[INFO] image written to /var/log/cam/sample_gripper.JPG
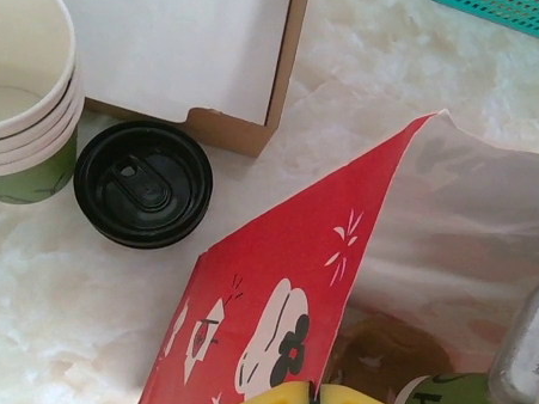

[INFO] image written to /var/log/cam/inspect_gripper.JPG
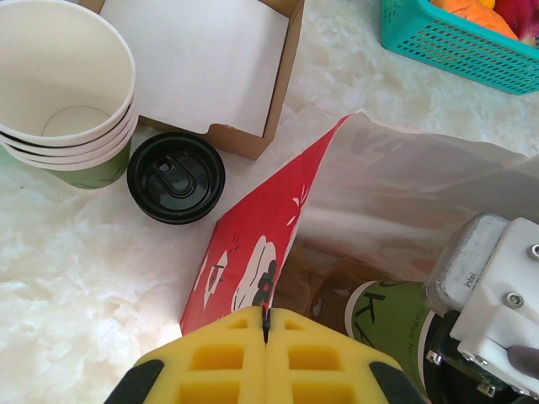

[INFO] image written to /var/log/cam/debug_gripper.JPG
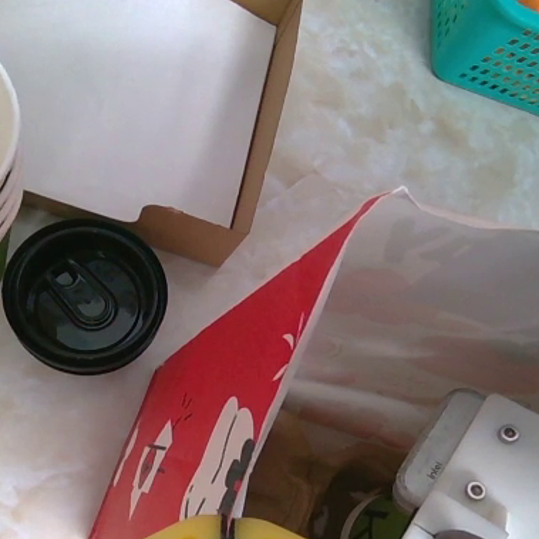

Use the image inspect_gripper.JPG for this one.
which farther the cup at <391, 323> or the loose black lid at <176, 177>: the loose black lid
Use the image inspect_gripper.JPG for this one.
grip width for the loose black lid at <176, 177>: 0.089 m
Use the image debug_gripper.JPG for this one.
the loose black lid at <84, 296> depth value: 0.327 m
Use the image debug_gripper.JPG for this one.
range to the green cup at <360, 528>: 0.298 m
